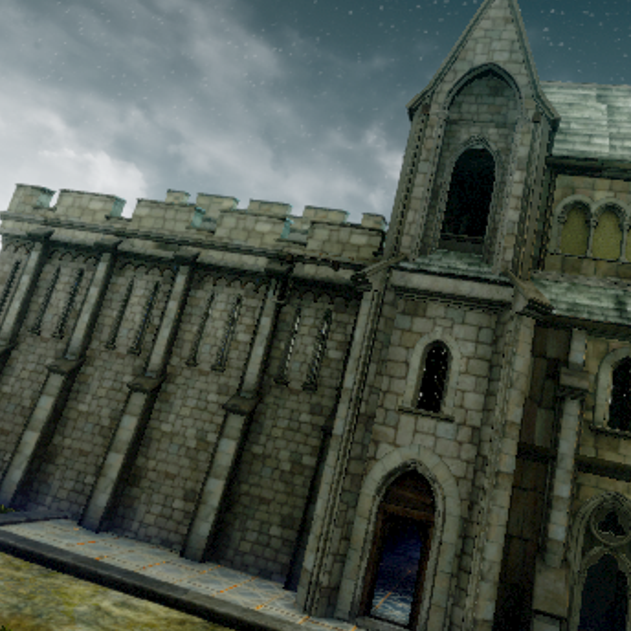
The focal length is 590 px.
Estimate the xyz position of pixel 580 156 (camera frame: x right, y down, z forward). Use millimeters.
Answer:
(8456, -5074, 17615)

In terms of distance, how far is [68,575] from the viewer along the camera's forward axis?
1457cm

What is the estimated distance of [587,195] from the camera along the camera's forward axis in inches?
690

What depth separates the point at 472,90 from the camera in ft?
57.6

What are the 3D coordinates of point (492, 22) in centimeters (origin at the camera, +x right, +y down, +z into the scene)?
(558, -920, 1732)

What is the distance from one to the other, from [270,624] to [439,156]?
12904mm

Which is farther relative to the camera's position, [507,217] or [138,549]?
[138,549]

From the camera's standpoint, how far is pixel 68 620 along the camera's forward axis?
1199 centimetres

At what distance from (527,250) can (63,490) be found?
16091 mm

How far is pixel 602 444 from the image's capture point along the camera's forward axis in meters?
14.6

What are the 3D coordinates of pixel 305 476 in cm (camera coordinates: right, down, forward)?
(-20, 465, 1779)

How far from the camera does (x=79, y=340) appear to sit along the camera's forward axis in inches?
833

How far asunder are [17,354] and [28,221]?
16.8ft

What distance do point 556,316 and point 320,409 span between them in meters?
7.53

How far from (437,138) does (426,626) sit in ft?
42.2

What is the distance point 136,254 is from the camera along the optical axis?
70.6 feet

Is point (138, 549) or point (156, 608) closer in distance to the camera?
point (156, 608)

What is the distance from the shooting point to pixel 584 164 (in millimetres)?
17547

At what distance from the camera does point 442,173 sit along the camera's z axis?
1704 centimetres

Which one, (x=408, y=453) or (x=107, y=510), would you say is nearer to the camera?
(x=408, y=453)

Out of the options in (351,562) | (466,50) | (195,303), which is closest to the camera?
(351,562)

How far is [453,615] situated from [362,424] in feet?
15.8

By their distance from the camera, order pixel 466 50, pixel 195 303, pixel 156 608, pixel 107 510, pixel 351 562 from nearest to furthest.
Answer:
pixel 156 608 < pixel 351 562 < pixel 466 50 < pixel 107 510 < pixel 195 303
